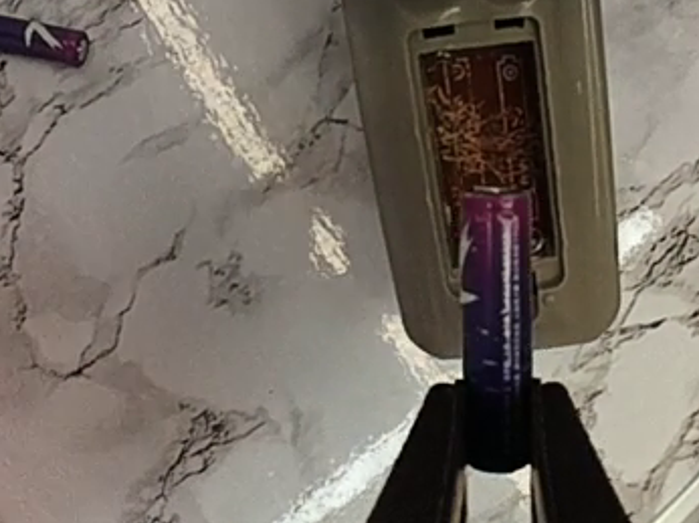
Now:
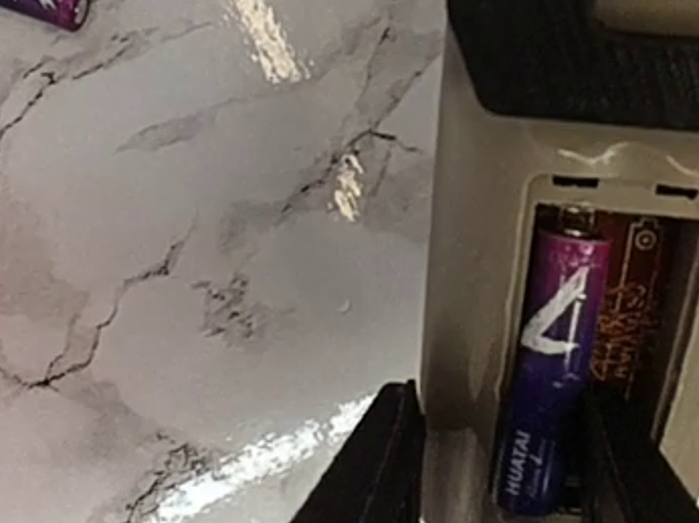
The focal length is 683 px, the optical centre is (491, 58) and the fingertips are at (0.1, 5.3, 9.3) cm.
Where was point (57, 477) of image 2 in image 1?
[95, 461]
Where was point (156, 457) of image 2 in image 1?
[181, 426]
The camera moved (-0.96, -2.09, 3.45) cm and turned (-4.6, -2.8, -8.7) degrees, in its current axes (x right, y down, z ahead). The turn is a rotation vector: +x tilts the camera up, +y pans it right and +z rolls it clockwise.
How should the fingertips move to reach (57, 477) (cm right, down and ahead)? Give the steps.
Match in image 1: (95, 461)
Lens distortion: too large to triangulate
Estimated depth ≈ 12.1 cm
Right of the camera ≈ -10.5 cm
Down from the camera ≈ 10.2 cm
Offset = (right, down, depth) - fingertips = (-10.5, 10.2, 12.1) - (0.1, 5.3, 9.3) = (-10.6, 4.9, 2.8) cm
Between the fingers? no
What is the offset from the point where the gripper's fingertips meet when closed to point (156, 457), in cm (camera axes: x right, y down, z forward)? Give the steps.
Match in image 1: (181, 426)
Lens distortion: too large to triangulate
Estimated depth ≈ 12.9 cm
Right of the camera ≈ -7.9 cm
Down from the camera ≈ 9.4 cm
Offset = (right, down, depth) - fingertips = (-7.9, 9.4, 12.9) - (0.1, 5.3, 9.3) = (-8.0, 4.1, 3.6) cm
Between the fingers? no
